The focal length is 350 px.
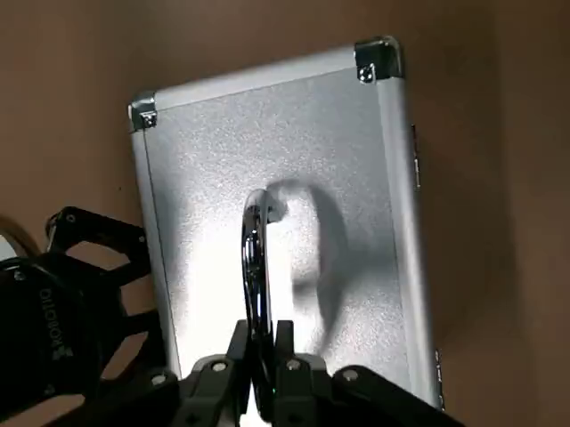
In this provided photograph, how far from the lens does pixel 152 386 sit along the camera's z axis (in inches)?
3.89

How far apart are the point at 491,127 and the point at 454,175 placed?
0.048m

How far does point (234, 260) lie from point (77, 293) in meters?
0.091

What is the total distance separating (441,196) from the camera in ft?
0.993

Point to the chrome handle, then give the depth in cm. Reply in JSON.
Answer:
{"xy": [254, 258], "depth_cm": 13.7}

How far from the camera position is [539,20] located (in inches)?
10.67

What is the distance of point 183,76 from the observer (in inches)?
14.24

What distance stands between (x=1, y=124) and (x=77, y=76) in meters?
0.136

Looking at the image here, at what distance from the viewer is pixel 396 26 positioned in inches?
11.82

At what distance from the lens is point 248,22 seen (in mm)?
337

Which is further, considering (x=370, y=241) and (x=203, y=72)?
(x=203, y=72)

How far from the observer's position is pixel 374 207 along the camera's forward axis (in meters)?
0.167

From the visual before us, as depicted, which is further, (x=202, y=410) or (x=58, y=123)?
(x=58, y=123)

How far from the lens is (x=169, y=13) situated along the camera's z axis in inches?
14.19

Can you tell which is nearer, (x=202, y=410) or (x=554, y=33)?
(x=202, y=410)

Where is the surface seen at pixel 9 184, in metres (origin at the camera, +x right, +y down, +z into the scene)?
(-0.361, -0.040, 0.446)

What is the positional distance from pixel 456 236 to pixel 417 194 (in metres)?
0.165

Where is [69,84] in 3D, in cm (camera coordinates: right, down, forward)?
(-25.7, -15.4, 40.5)
